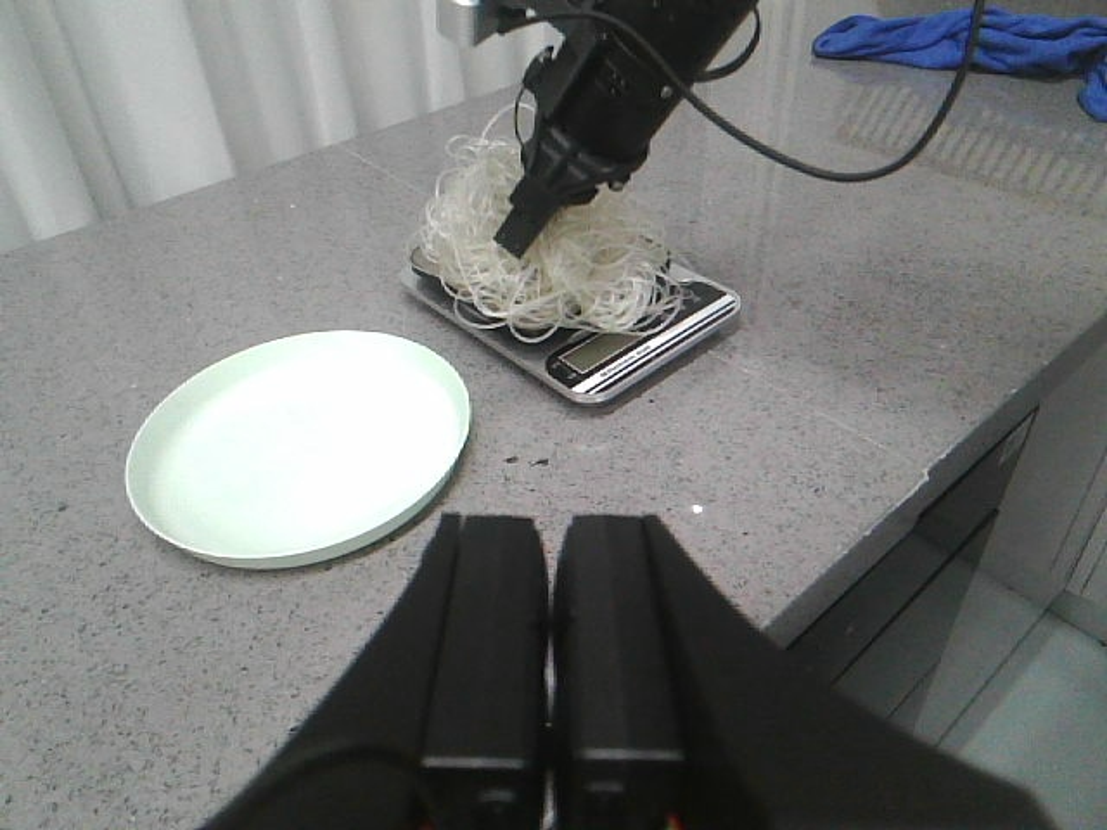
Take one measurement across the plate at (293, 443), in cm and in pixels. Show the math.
True span ≈ 17.9 cm
Edges: (128, 498), (470, 404)
Span in pixels = √((470 − 128)² + (498 − 404)²) = 355 px
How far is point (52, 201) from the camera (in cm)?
70.6
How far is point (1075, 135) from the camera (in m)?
0.769
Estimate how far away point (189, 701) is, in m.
0.361
